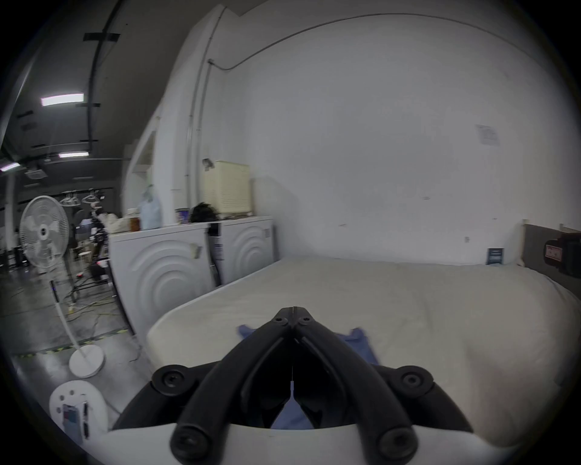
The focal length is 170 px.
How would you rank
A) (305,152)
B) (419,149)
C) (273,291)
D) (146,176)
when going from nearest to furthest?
(273,291), (419,149), (305,152), (146,176)

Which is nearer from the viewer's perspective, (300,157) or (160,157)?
(300,157)

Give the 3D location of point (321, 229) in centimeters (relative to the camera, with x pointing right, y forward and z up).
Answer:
(24.8, 139.9, 3.4)

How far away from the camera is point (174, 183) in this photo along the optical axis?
1489mm

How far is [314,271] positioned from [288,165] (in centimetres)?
97.4

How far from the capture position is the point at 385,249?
3.756ft

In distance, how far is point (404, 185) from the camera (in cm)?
101.7

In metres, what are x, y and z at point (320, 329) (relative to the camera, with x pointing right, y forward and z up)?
(0.016, 0.081, -0.050)

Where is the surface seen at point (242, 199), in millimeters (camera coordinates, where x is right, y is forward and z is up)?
(-436, 1498, 302)

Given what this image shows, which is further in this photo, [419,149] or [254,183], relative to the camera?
[254,183]

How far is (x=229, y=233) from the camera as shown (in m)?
1.073

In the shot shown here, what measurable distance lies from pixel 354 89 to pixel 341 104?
191 mm

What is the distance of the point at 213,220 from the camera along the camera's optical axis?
120.3 cm

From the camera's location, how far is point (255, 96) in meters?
1.547

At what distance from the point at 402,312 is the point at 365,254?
758mm

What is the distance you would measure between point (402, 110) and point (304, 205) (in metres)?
1.141

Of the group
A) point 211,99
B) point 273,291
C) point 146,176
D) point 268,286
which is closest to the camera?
point 273,291

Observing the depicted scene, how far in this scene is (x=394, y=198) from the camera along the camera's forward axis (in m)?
1.070

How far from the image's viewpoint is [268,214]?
1.662 meters

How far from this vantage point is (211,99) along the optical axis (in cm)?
164.8

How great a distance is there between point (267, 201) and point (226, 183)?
1.472ft

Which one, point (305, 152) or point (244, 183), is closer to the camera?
point (305, 152)

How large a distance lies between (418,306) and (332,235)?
90.1 cm
